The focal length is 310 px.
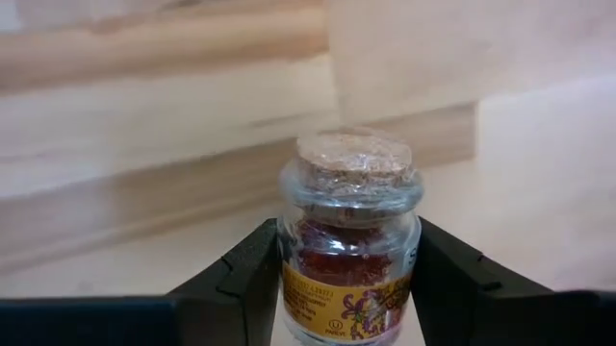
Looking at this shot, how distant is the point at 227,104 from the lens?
0.321ft

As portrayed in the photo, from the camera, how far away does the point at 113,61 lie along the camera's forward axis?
89 mm

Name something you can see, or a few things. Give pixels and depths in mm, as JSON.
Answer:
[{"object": "small cork-topped spice jar", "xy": [348, 240], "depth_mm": 76}]

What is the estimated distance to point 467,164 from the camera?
120 millimetres

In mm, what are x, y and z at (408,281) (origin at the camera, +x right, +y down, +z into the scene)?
(27, 29, 85)

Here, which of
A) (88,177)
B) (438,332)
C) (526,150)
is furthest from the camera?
(526,150)

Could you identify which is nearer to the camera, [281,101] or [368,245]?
[368,245]

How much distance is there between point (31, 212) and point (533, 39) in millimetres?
178

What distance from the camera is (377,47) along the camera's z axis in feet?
0.33

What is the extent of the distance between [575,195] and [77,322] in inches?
6.86

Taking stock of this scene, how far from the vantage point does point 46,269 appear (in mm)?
103

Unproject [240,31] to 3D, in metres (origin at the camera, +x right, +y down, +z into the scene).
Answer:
(-0.021, -0.043, 0.092)

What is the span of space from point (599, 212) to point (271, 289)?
0.15 m

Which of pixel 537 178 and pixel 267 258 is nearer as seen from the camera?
pixel 267 258

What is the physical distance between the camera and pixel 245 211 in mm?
110

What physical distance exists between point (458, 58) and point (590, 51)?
55 mm

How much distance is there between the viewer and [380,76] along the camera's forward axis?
0.10m

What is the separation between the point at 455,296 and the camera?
6.8 cm
